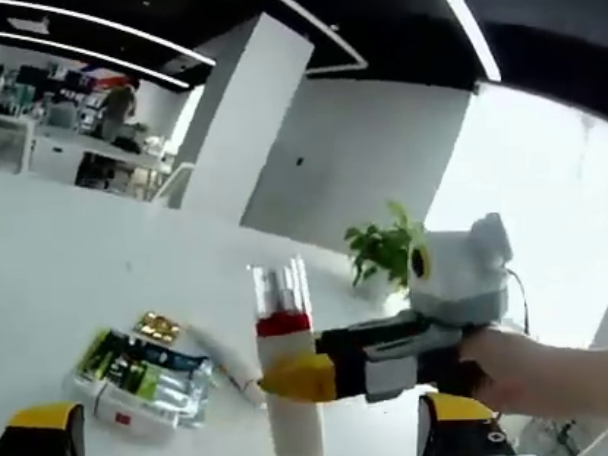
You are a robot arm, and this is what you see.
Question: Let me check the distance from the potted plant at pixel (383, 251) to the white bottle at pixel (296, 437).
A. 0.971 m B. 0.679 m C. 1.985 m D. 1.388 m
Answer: A

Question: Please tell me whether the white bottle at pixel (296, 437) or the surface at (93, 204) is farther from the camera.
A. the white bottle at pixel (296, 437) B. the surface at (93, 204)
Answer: B

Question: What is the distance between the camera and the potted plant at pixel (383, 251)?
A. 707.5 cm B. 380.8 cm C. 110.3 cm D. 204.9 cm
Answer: C

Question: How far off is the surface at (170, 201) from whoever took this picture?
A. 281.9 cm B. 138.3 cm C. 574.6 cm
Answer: A

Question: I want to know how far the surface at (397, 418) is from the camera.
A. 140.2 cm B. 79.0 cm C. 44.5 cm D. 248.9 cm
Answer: C

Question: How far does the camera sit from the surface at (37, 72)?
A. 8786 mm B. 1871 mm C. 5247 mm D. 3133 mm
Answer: D

